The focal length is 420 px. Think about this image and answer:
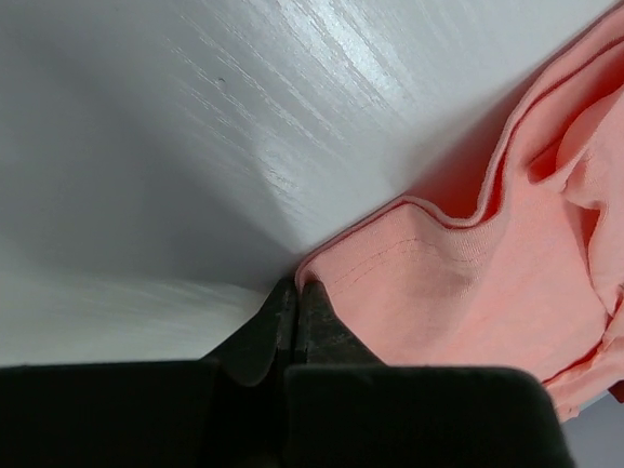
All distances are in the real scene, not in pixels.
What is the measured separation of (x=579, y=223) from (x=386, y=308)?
10.3 cm

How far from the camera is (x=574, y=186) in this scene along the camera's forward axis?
150 millimetres

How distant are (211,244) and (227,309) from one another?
32 millimetres

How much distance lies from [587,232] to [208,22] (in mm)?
202

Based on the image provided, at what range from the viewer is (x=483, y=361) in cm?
28.7

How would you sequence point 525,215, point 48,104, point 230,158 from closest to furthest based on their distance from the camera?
point 48,104 < point 230,158 < point 525,215

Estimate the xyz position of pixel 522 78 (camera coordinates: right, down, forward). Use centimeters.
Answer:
(6.2, -4.6, 12.3)

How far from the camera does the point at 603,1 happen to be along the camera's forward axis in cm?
11.4

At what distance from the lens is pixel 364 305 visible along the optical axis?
168 millimetres

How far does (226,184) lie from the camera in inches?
4.30

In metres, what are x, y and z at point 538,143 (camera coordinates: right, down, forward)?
(0.077, -0.031, 0.142)

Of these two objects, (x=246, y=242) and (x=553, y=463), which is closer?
(x=553, y=463)

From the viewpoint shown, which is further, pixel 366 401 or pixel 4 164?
pixel 4 164

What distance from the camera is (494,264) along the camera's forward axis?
191 millimetres

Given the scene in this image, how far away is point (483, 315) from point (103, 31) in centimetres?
21.6

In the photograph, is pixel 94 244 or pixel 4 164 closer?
pixel 4 164

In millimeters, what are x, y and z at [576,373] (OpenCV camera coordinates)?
(276, 145, 430)

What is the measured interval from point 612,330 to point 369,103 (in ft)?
1.198

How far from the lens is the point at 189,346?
15.1cm

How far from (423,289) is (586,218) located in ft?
0.294

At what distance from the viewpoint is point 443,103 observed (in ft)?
0.388

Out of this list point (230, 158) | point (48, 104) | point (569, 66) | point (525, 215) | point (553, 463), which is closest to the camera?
point (553, 463)

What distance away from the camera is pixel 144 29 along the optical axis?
0.078 m
